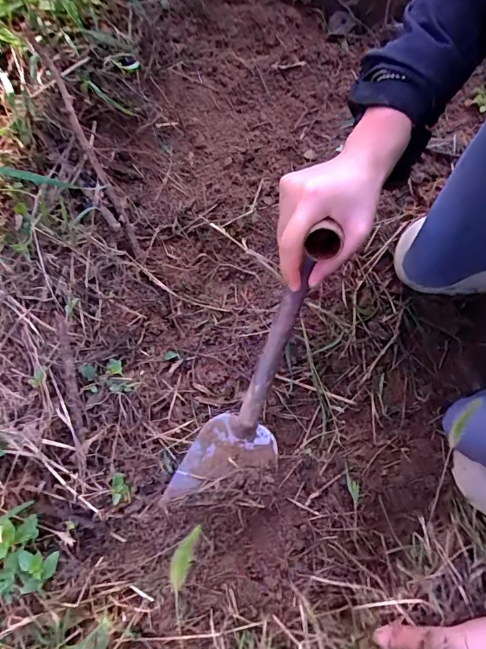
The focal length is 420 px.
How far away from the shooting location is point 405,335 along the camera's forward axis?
48.7cm

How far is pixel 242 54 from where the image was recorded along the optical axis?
58.4 cm

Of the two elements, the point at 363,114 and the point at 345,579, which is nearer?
the point at 363,114

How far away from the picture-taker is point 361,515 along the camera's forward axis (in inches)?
17.56

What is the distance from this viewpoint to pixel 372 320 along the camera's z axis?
1.604 ft

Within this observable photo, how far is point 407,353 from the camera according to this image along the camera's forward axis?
48.6cm

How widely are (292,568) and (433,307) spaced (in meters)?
0.328

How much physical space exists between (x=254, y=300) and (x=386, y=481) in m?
0.248

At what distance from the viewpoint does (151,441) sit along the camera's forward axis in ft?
1.512

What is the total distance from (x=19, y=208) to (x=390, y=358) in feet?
1.491

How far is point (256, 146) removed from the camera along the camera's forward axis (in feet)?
1.772

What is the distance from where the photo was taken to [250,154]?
1.757 feet

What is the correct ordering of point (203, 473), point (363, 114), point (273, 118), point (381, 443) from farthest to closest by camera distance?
point (273, 118), point (381, 443), point (203, 473), point (363, 114)

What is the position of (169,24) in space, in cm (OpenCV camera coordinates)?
(-9.7, -39.7, 55.9)

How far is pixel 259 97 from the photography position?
0.561 m

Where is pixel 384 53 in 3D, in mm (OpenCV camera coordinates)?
(114, -218, 341)

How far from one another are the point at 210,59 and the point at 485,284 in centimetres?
46.0

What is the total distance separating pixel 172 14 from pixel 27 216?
0.330 m

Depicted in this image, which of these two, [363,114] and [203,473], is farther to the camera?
[203,473]

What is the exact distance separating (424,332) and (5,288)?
1.579 feet

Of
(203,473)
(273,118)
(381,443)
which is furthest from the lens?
(273,118)

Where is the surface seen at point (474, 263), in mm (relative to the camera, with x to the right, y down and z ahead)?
(230, -61, 418)
